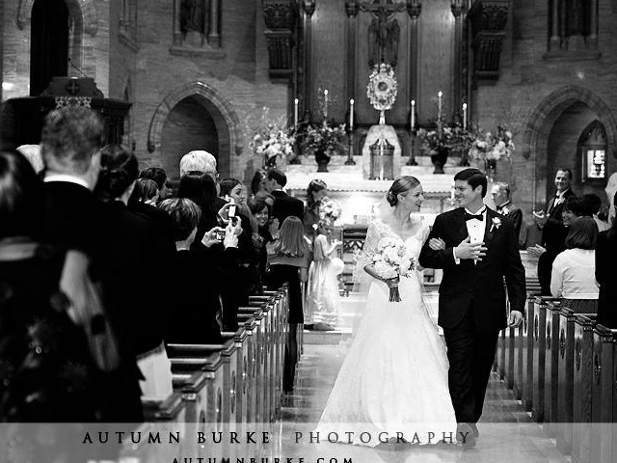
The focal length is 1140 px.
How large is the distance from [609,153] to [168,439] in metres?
18.6

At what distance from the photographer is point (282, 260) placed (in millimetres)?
11170

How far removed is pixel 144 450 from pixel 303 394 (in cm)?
667

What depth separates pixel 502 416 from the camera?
927 centimetres

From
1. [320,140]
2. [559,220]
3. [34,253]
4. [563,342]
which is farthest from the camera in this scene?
[320,140]

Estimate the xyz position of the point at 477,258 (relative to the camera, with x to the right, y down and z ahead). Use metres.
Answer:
(1.14, 0.18, 7.72)

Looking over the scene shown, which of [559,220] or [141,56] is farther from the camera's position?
[141,56]

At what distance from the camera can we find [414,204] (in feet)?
26.2

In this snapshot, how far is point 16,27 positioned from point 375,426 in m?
10.5

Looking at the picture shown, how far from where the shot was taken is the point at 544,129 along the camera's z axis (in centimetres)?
2179

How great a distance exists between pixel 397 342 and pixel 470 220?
1004mm

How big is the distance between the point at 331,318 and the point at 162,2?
891 cm

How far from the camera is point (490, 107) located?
21.6m

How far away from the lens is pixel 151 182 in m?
7.16

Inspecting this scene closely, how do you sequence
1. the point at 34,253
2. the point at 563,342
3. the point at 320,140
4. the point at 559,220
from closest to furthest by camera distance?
the point at 34,253
the point at 563,342
the point at 559,220
the point at 320,140

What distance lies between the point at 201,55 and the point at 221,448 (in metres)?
16.3

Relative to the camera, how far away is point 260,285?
29.8 feet

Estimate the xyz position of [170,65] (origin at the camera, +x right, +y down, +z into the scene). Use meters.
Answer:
(-2.53, -3.04, 20.67)

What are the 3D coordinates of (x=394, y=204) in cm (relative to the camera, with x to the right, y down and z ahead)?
(61, -20, 812)

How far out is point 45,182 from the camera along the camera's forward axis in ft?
12.3

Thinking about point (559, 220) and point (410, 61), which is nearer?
point (559, 220)

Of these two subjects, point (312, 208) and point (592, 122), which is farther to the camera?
point (592, 122)

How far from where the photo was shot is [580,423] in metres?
7.15
